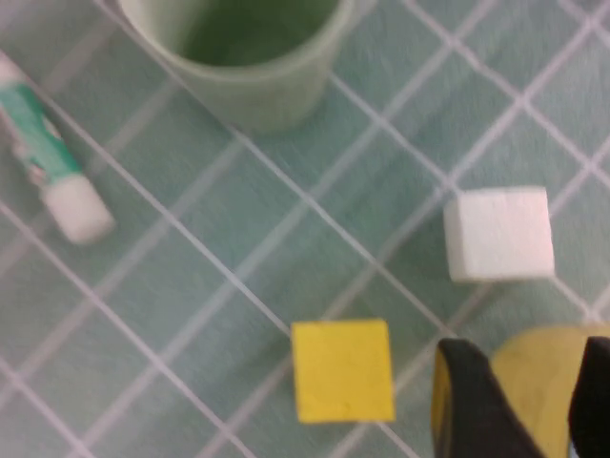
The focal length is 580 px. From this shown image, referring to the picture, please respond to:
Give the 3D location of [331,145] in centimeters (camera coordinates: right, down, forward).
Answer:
(1.2, -4.4, 29.0)

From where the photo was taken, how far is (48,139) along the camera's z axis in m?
0.272

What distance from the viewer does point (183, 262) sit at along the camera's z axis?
0.924 feet

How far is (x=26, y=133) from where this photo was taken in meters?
0.272

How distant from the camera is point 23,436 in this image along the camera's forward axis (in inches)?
10.62

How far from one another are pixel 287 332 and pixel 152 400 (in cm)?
6.9

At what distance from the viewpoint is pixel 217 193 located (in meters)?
0.287

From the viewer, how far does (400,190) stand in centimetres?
28.5

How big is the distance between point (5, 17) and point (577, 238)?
309 millimetres

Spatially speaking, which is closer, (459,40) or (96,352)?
(96,352)

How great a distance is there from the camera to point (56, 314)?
0.279 metres

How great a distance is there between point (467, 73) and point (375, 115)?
0.052 m

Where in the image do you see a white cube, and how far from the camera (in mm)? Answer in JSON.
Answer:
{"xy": [498, 235], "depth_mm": 242}

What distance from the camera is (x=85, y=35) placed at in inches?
11.85

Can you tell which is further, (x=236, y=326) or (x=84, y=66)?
(x=84, y=66)

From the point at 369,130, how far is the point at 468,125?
0.161 ft

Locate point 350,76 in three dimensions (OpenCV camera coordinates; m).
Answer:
(0.022, -0.080, 0.296)

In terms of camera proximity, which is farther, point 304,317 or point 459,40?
point 459,40

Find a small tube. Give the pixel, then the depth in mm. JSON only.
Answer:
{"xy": [52, 167], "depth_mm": 267}
